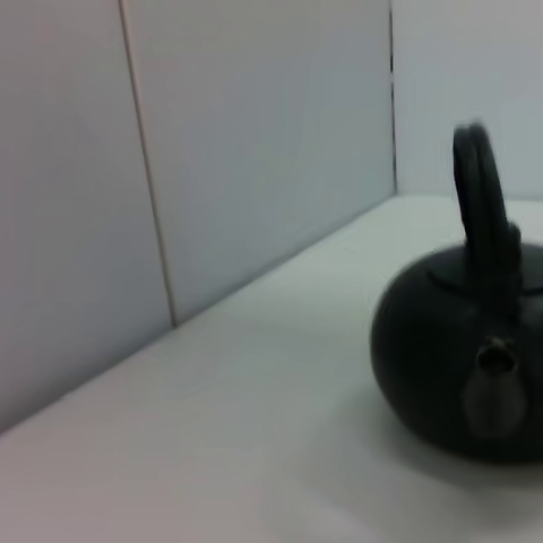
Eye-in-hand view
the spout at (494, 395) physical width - 2.4 centimeters
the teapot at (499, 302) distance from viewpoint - 31.0 centimeters
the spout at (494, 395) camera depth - 28.5 centimeters
